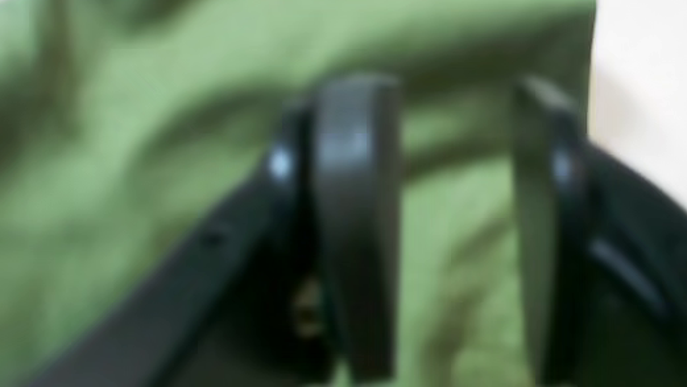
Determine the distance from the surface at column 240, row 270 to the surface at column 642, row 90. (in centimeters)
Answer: Around 19.2 cm
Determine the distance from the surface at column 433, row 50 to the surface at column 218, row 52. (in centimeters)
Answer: Around 6.1 cm
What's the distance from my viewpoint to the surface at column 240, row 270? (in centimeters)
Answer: Around 8.4 cm
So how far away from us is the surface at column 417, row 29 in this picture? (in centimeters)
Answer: Around 20.7 cm
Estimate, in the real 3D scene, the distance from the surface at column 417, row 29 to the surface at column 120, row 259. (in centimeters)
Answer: Around 10.3 cm
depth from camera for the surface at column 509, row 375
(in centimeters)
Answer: Around 20.8 cm
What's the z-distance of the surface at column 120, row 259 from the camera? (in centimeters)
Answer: Around 20.5 cm
